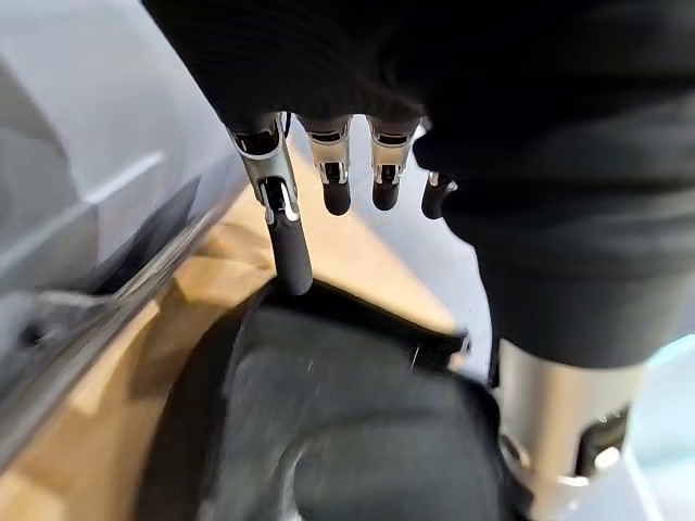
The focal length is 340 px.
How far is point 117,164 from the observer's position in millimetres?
164

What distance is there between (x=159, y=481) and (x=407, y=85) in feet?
0.660

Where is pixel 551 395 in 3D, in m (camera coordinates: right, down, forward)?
(0.038, 0.023, 0.068)

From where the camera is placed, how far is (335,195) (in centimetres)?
17.2

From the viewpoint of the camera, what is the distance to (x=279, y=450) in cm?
19.0

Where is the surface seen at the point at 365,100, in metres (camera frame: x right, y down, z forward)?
(0.002, -0.039, 0.075)

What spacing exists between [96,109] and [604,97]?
0.592ft

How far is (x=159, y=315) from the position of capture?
200mm

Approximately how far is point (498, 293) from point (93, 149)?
17.4 cm

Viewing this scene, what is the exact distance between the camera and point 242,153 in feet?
0.375

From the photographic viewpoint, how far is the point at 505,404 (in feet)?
0.261

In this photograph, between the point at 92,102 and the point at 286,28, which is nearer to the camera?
the point at 286,28

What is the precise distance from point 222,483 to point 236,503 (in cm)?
1.2

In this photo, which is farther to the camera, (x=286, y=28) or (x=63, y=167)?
(x=63, y=167)

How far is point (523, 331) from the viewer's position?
6.7 cm

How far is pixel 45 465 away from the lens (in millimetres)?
148

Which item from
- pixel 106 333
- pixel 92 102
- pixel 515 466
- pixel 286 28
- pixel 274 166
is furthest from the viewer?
pixel 106 333

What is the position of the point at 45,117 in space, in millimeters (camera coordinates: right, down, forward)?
(-115, -60, 126)

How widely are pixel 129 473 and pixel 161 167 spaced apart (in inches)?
6.19

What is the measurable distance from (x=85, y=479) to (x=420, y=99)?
0.203 m

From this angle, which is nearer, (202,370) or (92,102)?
(92,102)

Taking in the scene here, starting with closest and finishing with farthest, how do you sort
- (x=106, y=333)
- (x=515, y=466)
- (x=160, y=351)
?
(x=515, y=466) → (x=106, y=333) → (x=160, y=351)

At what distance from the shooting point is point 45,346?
149mm
